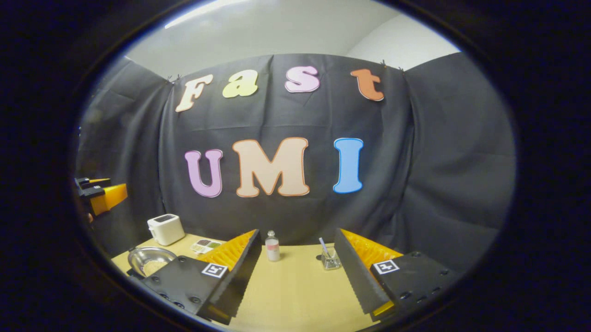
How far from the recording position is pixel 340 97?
67.9 centimetres

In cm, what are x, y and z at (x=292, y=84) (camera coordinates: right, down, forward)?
(-2.1, -53.5, 69.4)

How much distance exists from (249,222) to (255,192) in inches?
8.23

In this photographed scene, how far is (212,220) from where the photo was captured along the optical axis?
75.6 cm

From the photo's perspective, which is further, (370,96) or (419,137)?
(370,96)

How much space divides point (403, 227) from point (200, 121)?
4.582ft

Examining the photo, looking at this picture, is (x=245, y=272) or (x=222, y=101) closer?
(x=245, y=272)

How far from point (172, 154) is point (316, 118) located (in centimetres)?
94.2

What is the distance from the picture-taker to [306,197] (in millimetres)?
743

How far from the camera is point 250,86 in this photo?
698mm

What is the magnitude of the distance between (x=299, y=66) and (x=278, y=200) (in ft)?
2.900

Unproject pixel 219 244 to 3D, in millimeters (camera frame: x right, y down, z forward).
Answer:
(-422, 467, 644)

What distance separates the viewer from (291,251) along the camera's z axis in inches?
26.43

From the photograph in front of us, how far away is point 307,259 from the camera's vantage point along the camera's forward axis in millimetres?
592

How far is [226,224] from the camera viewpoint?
75.6 cm

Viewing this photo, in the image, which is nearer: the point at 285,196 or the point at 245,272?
the point at 245,272

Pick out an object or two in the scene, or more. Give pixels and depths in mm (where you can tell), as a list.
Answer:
- white toaster [165,229]
- wooden table [295,286]
- pot [148,257]
- small bottle [272,246]: 576 mm
- spoon [323,245]: 559 mm

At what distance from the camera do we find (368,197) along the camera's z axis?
0.718 m
